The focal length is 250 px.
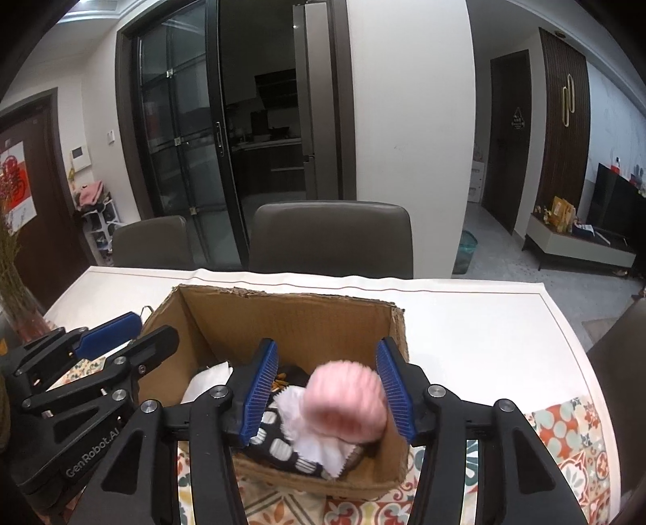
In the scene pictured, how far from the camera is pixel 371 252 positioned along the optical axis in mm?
519

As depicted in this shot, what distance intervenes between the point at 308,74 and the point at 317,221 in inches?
43.69

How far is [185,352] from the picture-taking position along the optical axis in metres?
0.24

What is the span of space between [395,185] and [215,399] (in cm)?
121.6

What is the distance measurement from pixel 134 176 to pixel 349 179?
58.54 inches

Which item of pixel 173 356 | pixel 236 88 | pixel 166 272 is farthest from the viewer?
pixel 236 88

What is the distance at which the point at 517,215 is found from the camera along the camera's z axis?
1.96 m

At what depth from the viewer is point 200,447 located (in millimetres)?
50

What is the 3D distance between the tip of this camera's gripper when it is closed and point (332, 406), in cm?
7.4

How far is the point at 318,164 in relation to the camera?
131.3 centimetres

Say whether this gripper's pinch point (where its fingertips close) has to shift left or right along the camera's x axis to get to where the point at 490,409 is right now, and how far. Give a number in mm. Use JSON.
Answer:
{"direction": "right", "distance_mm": 57}

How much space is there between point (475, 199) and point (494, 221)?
23.30 inches

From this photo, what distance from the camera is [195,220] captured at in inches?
59.76

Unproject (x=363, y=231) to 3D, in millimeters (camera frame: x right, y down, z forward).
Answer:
(76, -98, 513)

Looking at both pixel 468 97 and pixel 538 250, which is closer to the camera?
pixel 468 97

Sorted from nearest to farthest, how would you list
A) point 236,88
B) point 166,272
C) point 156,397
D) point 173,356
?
point 156,397
point 173,356
point 166,272
point 236,88

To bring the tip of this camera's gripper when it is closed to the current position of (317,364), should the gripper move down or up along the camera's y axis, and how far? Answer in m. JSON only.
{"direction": "down", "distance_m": 0.059}

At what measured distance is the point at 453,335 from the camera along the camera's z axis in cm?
34.4

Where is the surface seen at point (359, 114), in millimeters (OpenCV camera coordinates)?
(146, -737, 940)

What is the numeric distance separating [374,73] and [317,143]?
0.53 metres

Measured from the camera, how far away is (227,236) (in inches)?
62.99

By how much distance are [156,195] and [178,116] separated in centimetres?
62.0

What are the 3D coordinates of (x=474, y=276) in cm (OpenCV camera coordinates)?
(107.3, -1.1, 158.7)

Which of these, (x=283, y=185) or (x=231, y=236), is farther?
(x=283, y=185)

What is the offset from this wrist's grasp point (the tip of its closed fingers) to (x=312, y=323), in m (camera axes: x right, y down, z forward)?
(-0.015, 0.005, 0.098)

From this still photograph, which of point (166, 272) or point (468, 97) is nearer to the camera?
point (166, 272)

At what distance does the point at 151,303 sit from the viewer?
44.4 centimetres
